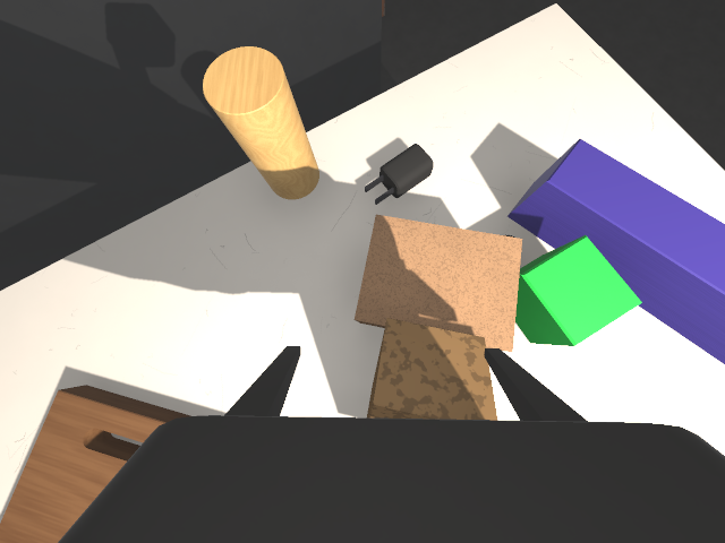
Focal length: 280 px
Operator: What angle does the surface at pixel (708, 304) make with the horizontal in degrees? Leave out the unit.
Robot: 90
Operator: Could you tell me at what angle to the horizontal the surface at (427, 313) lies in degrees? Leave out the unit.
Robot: 0
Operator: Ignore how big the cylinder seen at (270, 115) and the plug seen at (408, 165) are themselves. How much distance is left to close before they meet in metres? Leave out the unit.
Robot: 0.04
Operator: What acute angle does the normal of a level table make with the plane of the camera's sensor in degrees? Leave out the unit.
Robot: 77
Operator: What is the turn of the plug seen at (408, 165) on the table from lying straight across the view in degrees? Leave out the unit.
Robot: 36
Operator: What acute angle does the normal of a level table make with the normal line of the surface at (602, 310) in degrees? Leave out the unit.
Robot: 0
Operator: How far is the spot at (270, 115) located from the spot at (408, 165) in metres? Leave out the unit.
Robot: 0.10
